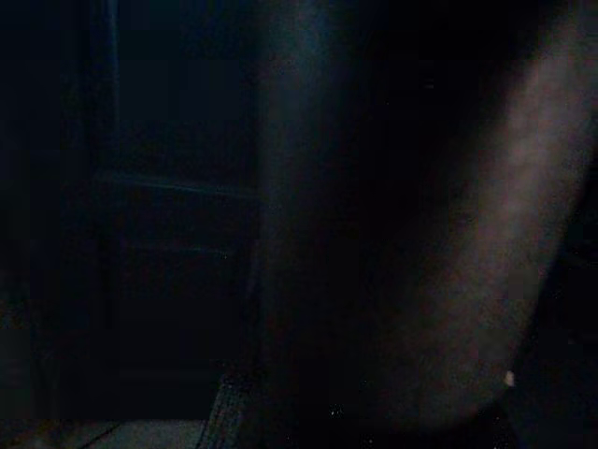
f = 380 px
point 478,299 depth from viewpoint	62 mm
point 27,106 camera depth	394 mm
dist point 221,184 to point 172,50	156 mm
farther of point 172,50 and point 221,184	Point 221,184
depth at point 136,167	443 mm
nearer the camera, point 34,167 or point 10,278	Point 34,167
